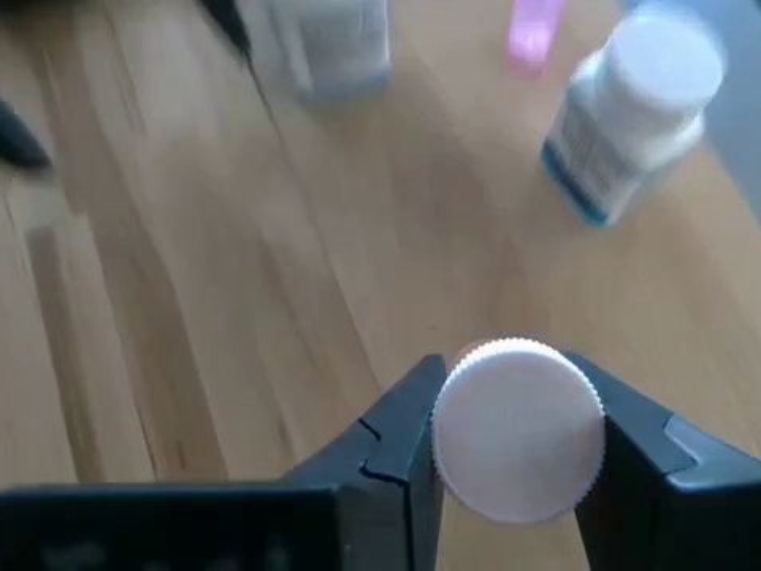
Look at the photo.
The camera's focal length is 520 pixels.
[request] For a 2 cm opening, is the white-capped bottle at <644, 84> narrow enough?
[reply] no
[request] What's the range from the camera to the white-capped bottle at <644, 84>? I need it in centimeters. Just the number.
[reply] 16.7
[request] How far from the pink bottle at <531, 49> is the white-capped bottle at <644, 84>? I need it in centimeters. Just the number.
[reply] 10.3
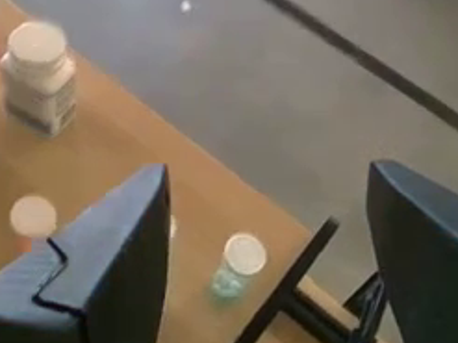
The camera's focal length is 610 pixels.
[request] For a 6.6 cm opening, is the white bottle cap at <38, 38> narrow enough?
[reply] yes
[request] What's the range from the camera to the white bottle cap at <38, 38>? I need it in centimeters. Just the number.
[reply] 42.6
